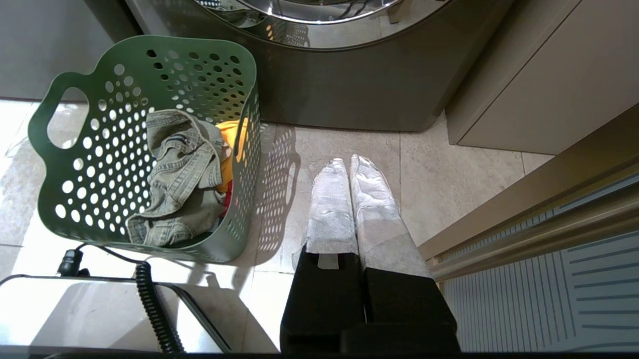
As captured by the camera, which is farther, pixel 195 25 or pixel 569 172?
pixel 195 25

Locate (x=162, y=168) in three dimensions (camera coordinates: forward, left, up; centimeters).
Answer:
(64.9, 31.9, 2.2)

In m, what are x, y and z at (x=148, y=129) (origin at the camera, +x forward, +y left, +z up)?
(0.671, 0.359, 0.104)

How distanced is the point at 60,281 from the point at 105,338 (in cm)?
11.3

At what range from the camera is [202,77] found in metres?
0.649

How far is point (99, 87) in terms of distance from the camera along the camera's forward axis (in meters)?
0.546

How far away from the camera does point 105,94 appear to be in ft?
1.843

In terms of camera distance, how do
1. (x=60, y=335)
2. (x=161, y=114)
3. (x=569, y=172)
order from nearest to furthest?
(x=569, y=172)
(x=60, y=335)
(x=161, y=114)

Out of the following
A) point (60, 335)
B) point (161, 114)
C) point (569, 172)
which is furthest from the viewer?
point (161, 114)

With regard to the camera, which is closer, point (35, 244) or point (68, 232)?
point (68, 232)

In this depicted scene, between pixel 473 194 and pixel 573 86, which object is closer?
pixel 573 86

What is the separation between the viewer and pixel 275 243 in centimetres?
77.7

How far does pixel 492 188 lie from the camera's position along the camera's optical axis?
0.851 metres

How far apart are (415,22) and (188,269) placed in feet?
2.235

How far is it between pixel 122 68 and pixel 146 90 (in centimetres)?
6.9

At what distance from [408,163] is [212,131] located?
50.7 centimetres

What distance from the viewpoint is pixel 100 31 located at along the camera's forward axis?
644 mm

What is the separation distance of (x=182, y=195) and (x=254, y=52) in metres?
0.315

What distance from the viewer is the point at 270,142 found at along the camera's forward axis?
0.876 meters

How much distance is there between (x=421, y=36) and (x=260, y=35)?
28.0cm

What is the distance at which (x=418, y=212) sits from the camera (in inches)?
32.13

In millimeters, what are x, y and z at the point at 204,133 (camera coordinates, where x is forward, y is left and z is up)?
(654, 233, 94)

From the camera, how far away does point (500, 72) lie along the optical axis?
2.009ft
